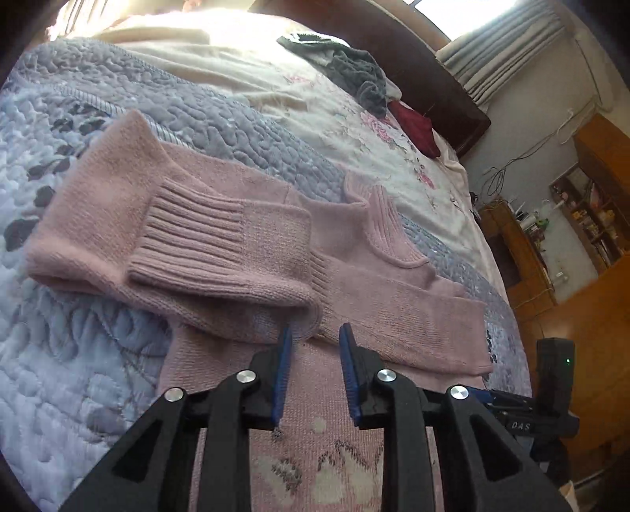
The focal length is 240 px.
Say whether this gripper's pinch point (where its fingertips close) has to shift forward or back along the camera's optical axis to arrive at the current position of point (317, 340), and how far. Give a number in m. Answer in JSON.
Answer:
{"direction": "forward", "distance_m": 0.061}

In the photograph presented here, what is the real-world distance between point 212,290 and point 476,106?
6.541 ft

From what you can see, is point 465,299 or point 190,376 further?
point 465,299

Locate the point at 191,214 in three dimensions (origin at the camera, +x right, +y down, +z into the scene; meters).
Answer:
(-0.086, -0.037, 0.149)

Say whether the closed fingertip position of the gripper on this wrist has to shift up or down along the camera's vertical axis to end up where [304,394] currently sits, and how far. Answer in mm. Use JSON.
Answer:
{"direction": "down", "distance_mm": 54}

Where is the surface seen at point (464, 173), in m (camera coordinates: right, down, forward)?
(0.859, -0.544, 1.122)

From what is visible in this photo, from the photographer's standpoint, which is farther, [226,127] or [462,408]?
[226,127]

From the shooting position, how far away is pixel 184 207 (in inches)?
5.95

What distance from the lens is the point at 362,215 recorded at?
298mm

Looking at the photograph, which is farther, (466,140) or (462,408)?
(466,140)

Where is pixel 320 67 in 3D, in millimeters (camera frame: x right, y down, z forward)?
(21, -795, 717)

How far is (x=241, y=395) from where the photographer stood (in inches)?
2.62

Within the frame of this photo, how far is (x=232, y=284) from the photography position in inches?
5.36

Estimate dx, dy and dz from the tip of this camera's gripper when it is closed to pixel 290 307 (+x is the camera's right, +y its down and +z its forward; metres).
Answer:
(-0.016, -0.010, 0.024)

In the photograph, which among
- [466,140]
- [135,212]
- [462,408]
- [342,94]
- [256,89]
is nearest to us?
[462,408]

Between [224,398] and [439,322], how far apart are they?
344 millimetres

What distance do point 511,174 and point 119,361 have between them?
2607mm

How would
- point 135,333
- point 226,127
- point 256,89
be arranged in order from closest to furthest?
1. point 135,333
2. point 226,127
3. point 256,89

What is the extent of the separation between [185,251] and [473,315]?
45.7cm

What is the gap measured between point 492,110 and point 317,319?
83.62 inches

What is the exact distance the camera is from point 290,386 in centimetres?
15.1

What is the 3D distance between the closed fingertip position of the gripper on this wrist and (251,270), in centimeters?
6.3

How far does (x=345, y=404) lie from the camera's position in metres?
0.169

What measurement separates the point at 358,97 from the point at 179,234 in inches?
34.99

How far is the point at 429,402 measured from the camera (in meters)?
0.068

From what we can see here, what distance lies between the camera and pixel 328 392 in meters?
0.168

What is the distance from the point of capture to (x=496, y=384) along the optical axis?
0.339 m
